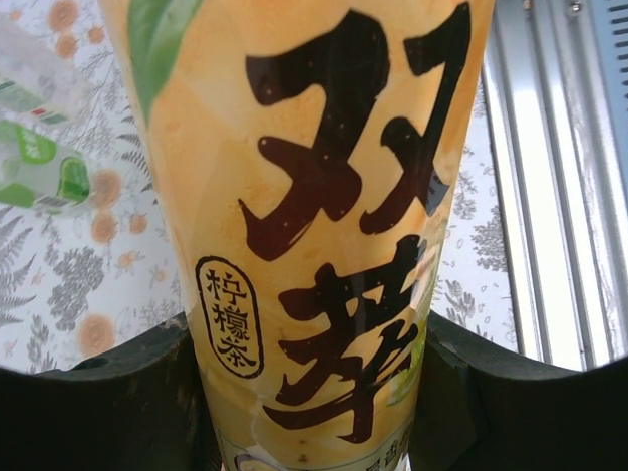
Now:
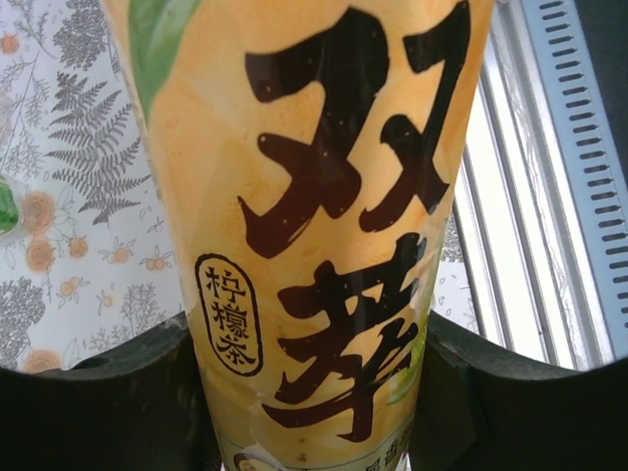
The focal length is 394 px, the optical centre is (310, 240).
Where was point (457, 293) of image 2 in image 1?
[498, 302]
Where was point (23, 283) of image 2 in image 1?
[87, 252]
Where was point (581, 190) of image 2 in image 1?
out of view
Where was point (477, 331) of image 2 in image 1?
[514, 343]
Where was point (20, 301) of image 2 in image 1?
[83, 268]
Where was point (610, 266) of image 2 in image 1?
out of view
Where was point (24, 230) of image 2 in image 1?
[93, 203]
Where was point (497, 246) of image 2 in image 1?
[543, 259]
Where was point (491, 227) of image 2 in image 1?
[538, 240]
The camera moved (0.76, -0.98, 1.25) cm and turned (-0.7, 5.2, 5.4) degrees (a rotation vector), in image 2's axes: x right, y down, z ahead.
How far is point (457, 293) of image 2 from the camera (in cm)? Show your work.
In image 1: (498, 302)
Lens distortion: small
Without the rotation = (498, 302) rotated by (0.7, -5.2, -5.4) degrees = (460, 279)
Disparity in y = 279 - 293 = -14 px
Pixels from centre = 279 - 240 = 39 px
Depth = (focal length * move down - pixels from centre * move ahead) / disparity = (394 * (-0.98) - 39 * 1.25) / (-14) = (-386.12 - 48.75) / (-14) = -434.87 / (-14) = 31.1 cm
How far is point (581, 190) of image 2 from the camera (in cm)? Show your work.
In image 1: out of view, so can't triangulate
Depth by eye: about 30.9 cm
